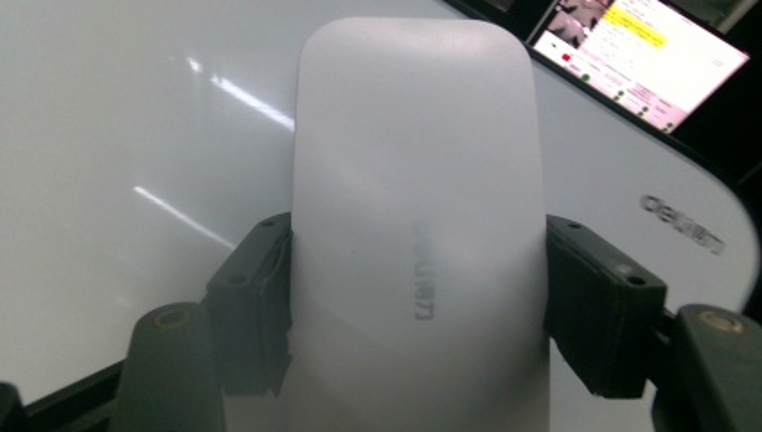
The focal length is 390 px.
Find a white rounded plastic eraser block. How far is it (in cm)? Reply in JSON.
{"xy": [419, 342], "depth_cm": 8.5}
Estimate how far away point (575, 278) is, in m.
0.079
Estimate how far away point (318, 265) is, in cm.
8.7
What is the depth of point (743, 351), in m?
0.056
